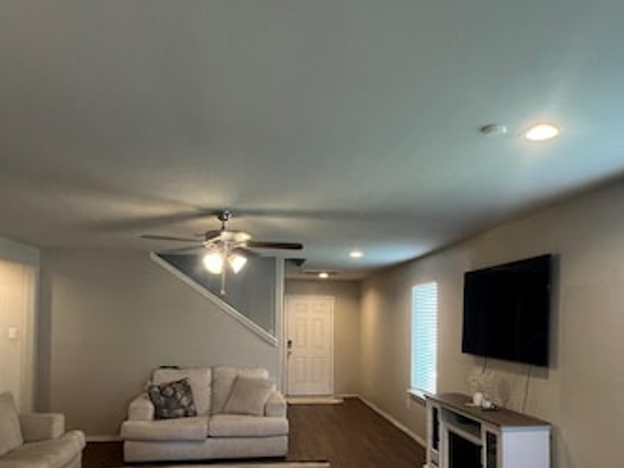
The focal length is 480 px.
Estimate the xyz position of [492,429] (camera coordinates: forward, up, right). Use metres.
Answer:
(3.31, -1.44, 1.34)

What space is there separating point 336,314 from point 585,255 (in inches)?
251

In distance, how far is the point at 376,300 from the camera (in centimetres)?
832

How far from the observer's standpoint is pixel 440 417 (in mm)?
4390

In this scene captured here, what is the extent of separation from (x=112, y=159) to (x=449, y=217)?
256 centimetres

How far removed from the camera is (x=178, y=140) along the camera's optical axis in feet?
8.04

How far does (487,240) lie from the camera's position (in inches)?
180

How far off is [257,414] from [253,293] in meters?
1.67

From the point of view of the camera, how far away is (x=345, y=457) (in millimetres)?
5071

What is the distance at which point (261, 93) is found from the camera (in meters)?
1.97

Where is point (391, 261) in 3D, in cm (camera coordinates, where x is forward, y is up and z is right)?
(683, -44, 114)

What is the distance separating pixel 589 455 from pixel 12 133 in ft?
12.2

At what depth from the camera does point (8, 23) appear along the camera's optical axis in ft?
5.17

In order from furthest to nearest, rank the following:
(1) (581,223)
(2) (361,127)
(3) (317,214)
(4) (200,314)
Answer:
1. (4) (200,314)
2. (3) (317,214)
3. (1) (581,223)
4. (2) (361,127)

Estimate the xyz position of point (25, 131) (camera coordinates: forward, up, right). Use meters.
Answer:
(2.36, 0.44, -1.29)

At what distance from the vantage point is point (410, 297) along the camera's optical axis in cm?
669

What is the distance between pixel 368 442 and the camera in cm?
571

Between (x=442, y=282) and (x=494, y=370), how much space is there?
155 centimetres

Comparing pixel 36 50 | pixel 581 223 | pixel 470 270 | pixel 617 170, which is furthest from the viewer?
pixel 470 270

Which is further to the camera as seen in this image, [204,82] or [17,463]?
[17,463]

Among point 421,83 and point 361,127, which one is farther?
point 361,127

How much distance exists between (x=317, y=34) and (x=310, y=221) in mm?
2712

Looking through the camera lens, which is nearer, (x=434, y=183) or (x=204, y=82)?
(x=204, y=82)
